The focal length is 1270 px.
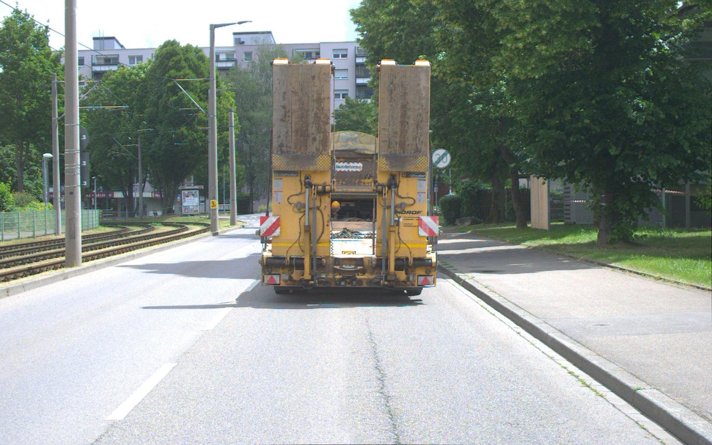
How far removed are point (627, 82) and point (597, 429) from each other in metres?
21.6

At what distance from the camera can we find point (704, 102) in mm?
28927

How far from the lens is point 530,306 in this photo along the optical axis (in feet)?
55.4

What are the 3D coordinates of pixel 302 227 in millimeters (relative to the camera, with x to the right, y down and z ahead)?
(-719, 126, 17781)

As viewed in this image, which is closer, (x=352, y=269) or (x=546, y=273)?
(x=352, y=269)

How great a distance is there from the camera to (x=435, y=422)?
350 inches

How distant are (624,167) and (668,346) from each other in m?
18.4

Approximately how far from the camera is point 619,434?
8381mm

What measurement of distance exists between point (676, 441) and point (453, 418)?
156 centimetres

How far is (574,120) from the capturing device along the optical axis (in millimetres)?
29316

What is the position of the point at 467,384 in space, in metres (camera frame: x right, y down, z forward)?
(0.95, 1.38, 10.59)

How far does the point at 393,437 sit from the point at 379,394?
1877mm

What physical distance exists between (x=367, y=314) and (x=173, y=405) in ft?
24.9

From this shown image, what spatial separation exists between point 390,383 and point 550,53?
18.5 metres

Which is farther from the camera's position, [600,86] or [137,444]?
[600,86]

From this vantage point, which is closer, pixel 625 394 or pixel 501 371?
pixel 625 394

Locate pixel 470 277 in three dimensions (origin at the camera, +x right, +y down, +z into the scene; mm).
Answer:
(2143, 1088, 23421)

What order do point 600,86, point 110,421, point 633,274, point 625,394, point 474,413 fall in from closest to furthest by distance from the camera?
point 110,421
point 474,413
point 625,394
point 633,274
point 600,86

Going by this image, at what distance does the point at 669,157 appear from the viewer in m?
29.0

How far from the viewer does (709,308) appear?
612 inches

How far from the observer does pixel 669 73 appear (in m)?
28.4

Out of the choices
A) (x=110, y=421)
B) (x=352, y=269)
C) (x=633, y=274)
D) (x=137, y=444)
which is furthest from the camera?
(x=633, y=274)

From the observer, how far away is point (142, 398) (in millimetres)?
9712
